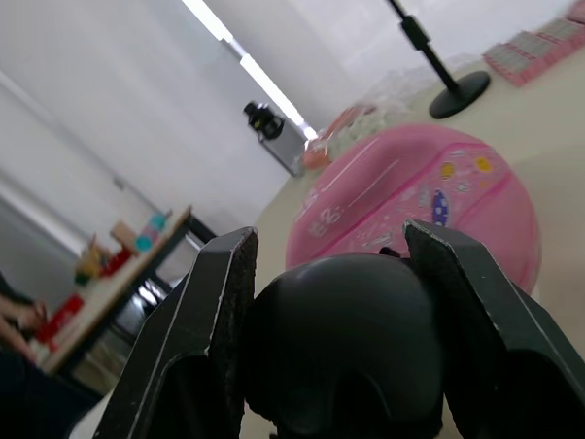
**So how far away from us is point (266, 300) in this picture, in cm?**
8

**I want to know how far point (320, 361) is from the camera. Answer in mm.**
64

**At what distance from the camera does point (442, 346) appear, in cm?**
7

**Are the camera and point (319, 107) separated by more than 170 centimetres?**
No.

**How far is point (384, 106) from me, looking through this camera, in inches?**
25

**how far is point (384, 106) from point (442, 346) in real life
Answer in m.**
0.61

